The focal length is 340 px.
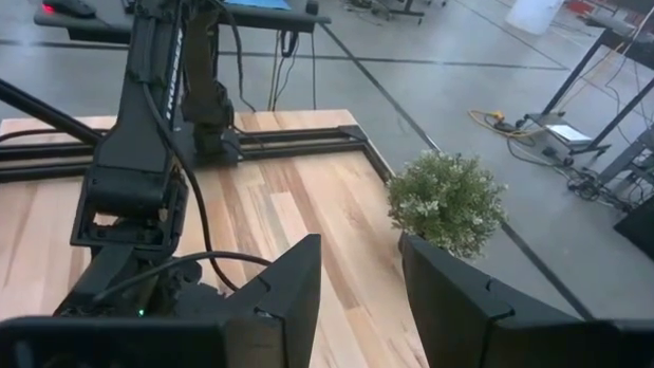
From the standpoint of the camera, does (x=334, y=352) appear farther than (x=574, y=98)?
No

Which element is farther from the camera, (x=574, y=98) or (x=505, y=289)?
(x=574, y=98)

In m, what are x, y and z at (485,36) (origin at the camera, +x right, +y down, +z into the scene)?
(2.278, -2.120, 4.884)

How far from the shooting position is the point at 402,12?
14.682 feet

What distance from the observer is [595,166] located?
2838mm

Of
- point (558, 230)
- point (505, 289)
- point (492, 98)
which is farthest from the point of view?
point (492, 98)

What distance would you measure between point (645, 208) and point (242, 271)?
2766mm

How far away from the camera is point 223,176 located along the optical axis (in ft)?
2.283

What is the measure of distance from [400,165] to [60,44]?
8.412 ft

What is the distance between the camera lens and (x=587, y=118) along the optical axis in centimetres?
329.5

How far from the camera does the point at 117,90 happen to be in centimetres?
223.0

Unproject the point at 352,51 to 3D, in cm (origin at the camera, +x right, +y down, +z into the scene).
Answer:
(25.8, -135.6, 350.6)

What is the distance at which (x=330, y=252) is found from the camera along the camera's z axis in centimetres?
62.1

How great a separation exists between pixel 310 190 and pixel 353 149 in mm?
198

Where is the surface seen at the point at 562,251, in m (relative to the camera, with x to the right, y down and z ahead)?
(1.442, 0.411, 2.056)

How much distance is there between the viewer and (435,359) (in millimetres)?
81

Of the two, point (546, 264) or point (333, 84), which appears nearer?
point (546, 264)

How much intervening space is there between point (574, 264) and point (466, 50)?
3.189 meters

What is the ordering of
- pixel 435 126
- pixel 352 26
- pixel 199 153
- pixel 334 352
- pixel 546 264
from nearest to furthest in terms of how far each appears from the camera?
pixel 334 352 < pixel 199 153 < pixel 546 264 < pixel 435 126 < pixel 352 26

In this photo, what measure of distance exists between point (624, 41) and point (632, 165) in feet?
2.988

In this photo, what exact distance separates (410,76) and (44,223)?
3302 millimetres

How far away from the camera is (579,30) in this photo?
4657 millimetres

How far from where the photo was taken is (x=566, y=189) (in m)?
2.562
